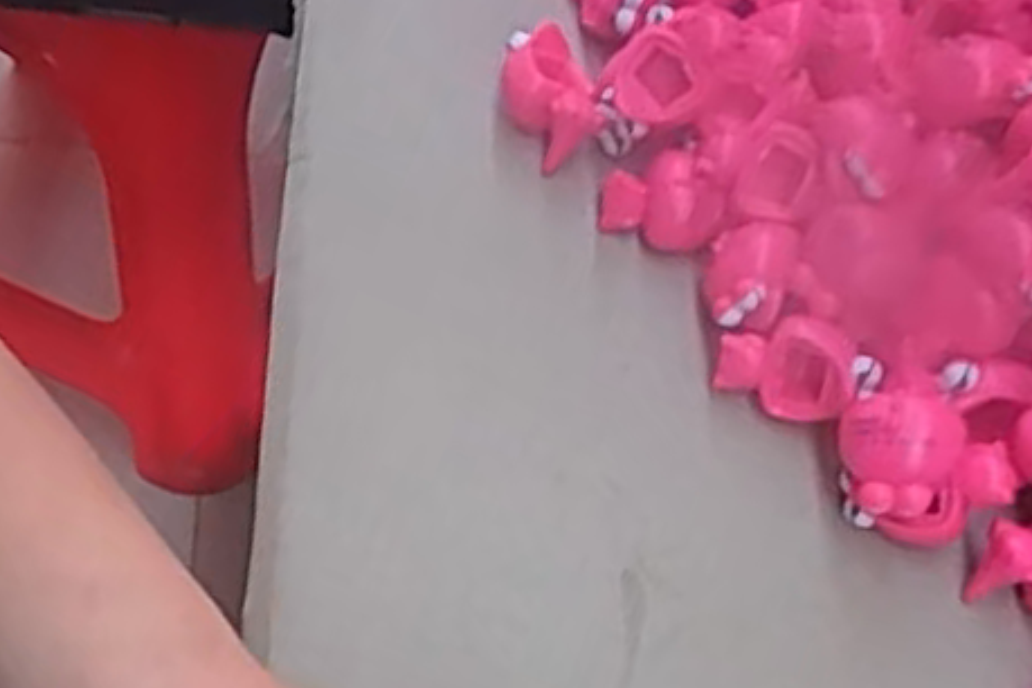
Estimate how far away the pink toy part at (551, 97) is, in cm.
37.6
